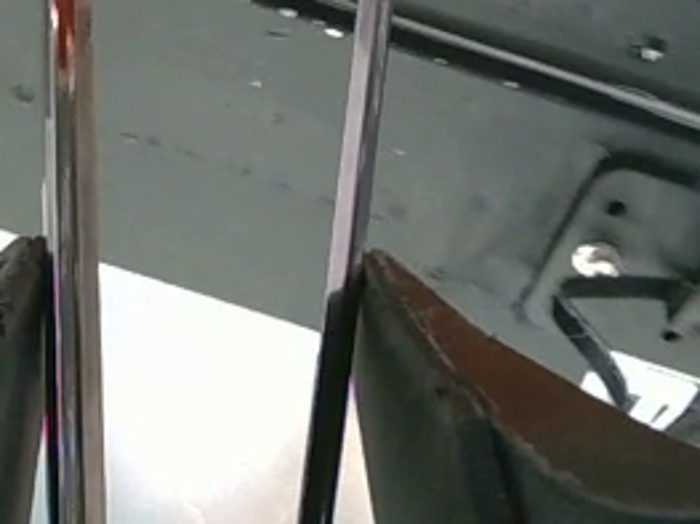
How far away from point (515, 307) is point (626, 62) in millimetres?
91

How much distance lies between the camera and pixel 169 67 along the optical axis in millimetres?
330

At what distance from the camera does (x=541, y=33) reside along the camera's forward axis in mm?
336

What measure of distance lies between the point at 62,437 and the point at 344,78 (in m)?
0.215

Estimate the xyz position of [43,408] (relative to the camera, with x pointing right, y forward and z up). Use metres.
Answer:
(-0.039, 0.133, -0.019)

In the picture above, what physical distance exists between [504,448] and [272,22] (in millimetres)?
254

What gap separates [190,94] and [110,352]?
123mm

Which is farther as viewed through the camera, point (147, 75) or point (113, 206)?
point (113, 206)

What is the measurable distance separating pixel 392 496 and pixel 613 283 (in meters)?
0.254

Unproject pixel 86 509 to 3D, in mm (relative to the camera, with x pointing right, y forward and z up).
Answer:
(-34, 134, -31)

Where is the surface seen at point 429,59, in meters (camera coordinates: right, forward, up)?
(0.024, 0.325, 0.063)

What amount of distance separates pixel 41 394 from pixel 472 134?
0.230 metres

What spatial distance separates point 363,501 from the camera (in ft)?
1.448

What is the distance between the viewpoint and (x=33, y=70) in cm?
33.2

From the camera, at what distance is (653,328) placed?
0.372m

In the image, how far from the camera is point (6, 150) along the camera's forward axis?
35.0 centimetres

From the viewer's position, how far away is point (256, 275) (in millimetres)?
376

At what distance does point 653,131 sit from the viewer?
13.24 inches

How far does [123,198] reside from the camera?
360 millimetres

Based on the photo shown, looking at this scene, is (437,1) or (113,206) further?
(113,206)
